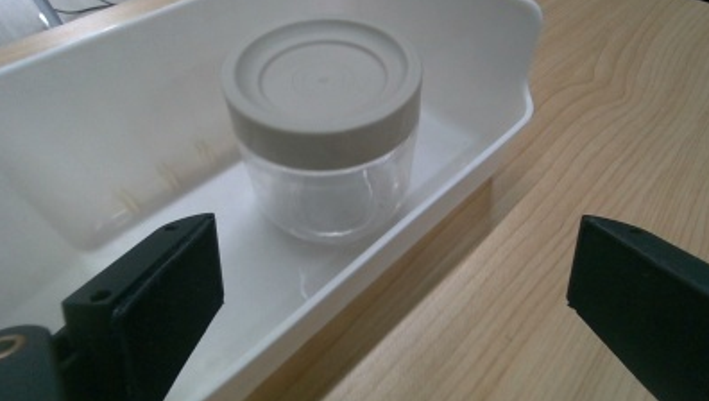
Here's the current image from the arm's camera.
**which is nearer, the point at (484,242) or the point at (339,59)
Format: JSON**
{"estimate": "point at (339,59)"}

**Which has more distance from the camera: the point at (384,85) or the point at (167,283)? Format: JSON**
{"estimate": "point at (384,85)"}

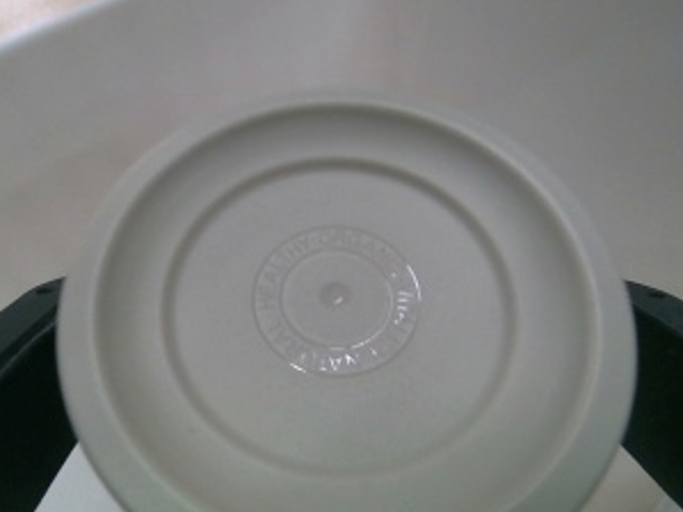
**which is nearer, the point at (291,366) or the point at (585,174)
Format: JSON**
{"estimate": "point at (291,366)"}

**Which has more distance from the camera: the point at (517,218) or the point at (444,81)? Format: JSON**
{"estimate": "point at (444,81)"}

